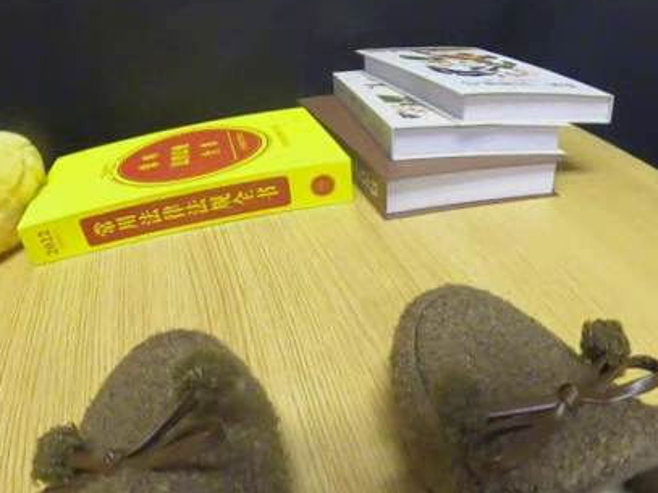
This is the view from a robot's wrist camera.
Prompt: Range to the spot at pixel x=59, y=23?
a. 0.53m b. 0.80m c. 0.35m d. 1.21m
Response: a

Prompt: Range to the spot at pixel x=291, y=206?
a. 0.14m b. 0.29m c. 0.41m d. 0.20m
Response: c

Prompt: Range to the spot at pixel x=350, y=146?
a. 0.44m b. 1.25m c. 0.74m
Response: a

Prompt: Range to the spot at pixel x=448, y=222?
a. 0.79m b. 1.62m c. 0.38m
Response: c

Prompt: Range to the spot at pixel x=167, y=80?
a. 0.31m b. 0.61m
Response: b

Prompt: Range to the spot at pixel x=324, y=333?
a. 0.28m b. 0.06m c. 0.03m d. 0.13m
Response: a

